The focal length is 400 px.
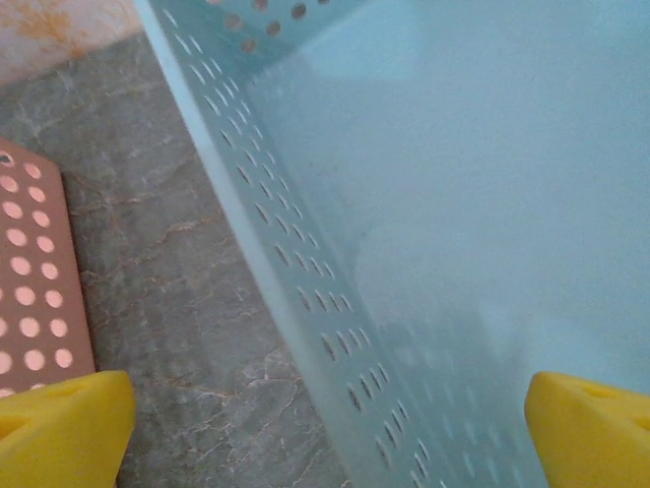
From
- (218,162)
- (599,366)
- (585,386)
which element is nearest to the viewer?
(585,386)

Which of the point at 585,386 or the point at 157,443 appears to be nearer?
the point at 585,386

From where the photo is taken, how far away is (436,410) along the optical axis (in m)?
0.160

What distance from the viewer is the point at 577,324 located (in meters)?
0.154

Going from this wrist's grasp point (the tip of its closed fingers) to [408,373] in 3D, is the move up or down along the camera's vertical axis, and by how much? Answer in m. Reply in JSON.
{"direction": "down", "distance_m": 0.020}

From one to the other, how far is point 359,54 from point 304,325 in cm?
15.3

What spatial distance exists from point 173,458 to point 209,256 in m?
0.095

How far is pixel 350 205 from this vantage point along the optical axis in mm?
185

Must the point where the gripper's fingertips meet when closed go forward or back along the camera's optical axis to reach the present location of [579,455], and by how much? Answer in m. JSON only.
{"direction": "back", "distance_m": 0.018}

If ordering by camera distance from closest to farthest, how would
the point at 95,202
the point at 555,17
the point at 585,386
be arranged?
1. the point at 585,386
2. the point at 555,17
3. the point at 95,202

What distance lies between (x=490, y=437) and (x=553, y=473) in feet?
0.250

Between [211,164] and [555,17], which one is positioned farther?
[555,17]

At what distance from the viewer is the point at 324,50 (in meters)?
0.205

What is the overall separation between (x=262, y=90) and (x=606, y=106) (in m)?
0.160

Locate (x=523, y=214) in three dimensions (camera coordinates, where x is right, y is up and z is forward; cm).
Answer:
(8.2, 1.1, 16.7)

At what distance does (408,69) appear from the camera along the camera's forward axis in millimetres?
191

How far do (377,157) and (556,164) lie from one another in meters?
0.077

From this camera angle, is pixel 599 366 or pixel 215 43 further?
pixel 215 43

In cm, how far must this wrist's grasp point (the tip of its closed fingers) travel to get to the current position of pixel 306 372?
0.7

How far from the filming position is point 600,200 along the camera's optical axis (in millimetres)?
160

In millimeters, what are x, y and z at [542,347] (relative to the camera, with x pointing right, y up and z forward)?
(84, -42, 155)

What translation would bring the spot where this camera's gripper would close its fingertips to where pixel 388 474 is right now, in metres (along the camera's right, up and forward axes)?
(0.014, -0.022, 0.003)

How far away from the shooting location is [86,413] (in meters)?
0.077

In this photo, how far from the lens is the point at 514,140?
17.3cm

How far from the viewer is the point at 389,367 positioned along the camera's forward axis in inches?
6.38

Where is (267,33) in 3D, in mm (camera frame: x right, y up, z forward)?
(-32, 109, 207)
